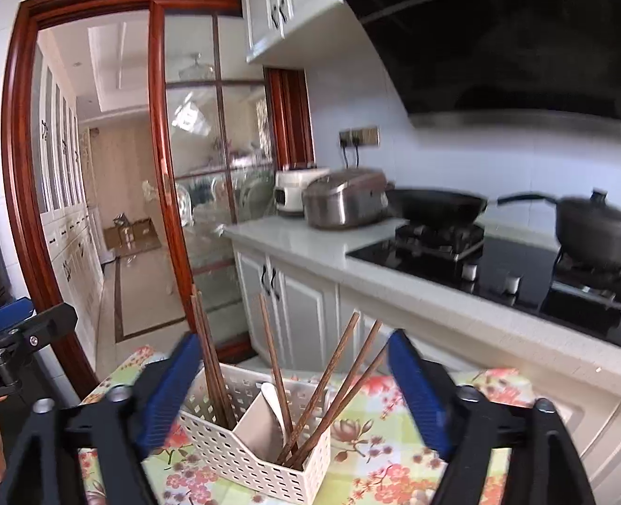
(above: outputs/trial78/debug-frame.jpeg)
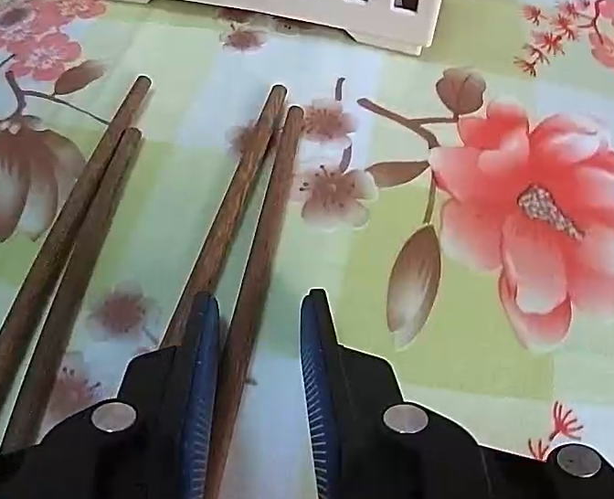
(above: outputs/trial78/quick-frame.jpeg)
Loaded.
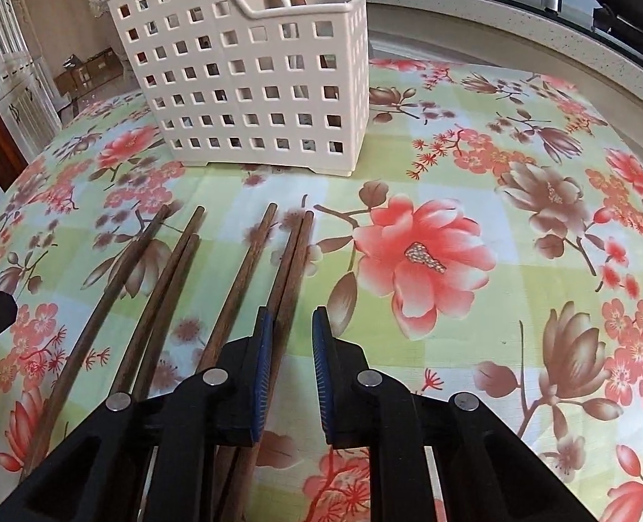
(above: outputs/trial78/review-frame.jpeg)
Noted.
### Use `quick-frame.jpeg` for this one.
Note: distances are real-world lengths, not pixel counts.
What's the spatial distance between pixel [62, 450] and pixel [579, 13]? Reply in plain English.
distance from pixel [62, 450] to pixel [579, 13] is roughly 23.7 cm

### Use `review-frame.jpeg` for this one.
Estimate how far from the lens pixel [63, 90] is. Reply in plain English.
The scene depth at pixel [63, 90] is 257.7 cm.

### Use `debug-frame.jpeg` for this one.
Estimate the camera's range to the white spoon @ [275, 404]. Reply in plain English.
The white spoon @ [275, 404] sits 25.5 cm from the camera.

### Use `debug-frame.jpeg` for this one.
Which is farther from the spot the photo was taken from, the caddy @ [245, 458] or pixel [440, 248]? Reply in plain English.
Between the caddy @ [245, 458] and pixel [440, 248], the one lying at greater depth is pixel [440, 248].

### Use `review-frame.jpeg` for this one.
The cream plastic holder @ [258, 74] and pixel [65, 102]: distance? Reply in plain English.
Straight-line distance, the cream plastic holder @ [258, 74] to pixel [65, 102]: 450.1 cm.

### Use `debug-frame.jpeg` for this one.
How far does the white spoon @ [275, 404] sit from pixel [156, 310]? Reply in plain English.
As the crow flies, pixel [156, 310] to the white spoon @ [275, 404] is 244.4 cm.

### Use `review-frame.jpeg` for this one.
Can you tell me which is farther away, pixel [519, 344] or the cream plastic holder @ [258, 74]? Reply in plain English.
Of pixel [519, 344] and the cream plastic holder @ [258, 74], the one sitting further away is the cream plastic holder @ [258, 74].

